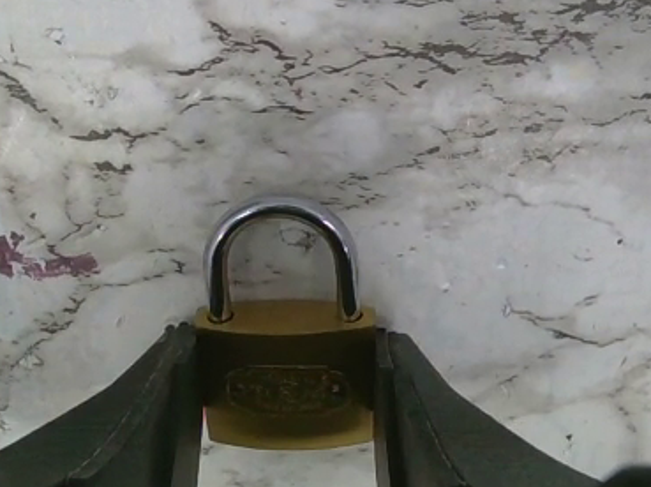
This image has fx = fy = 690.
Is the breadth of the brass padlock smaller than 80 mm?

Yes.

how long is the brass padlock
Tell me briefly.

around 54 mm

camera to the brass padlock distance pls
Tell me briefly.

Maybe 142 mm.

